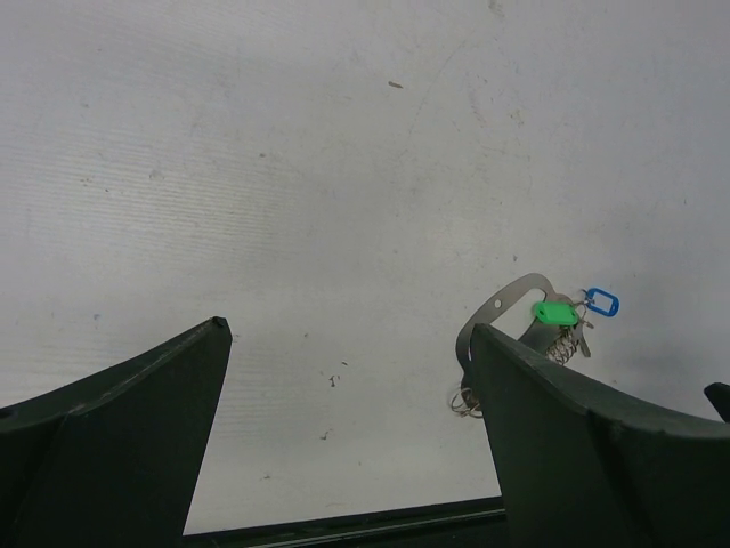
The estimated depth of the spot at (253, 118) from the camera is 31.1 centimetres.
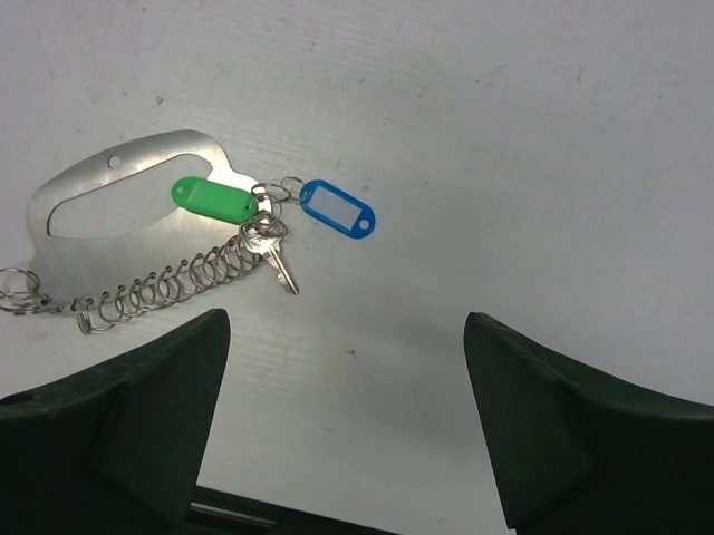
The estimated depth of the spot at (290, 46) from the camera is 25.8 centimetres.
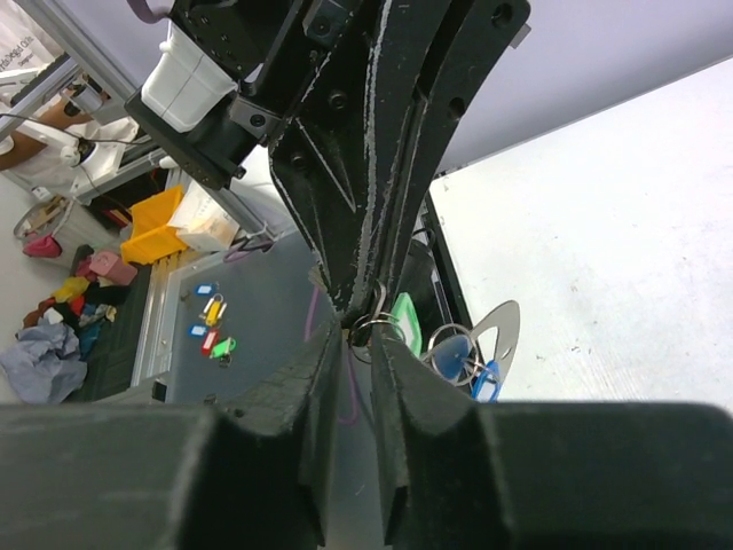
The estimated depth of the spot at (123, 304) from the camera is 230.2 centimetres.
